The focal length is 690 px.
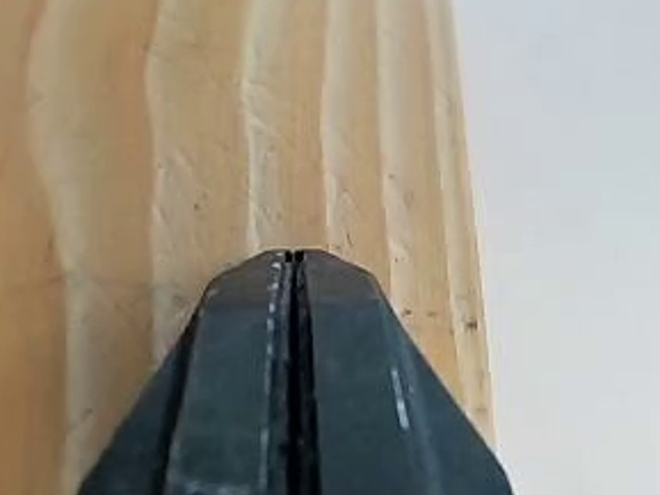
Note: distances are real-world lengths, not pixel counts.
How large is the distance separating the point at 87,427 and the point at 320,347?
0.04 metres

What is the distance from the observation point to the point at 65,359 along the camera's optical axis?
89 mm

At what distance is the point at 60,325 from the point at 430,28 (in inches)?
3.34

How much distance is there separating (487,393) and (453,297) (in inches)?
0.61

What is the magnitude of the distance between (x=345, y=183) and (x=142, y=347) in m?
0.04

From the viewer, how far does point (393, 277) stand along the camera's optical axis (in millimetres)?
108

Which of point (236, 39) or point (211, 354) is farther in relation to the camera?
point (236, 39)

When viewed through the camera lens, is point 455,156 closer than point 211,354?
No

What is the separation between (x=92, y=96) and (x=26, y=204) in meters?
0.02

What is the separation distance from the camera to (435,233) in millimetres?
114

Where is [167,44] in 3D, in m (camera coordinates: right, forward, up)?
(-0.027, 0.114, 0.034)

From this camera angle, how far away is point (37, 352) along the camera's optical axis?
0.09 m

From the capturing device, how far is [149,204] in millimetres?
102

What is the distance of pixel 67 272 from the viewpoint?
95mm

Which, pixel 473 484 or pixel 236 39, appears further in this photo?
pixel 236 39

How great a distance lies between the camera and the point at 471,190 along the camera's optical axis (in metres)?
0.12

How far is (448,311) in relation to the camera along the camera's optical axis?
0.360ft

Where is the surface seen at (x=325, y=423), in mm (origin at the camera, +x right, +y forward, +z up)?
(0, 62, -16)

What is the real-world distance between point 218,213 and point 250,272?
2.5cm

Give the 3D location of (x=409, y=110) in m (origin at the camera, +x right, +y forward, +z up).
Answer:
(0.014, 0.122, 0.024)

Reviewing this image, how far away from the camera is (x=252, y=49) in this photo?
0.378 ft
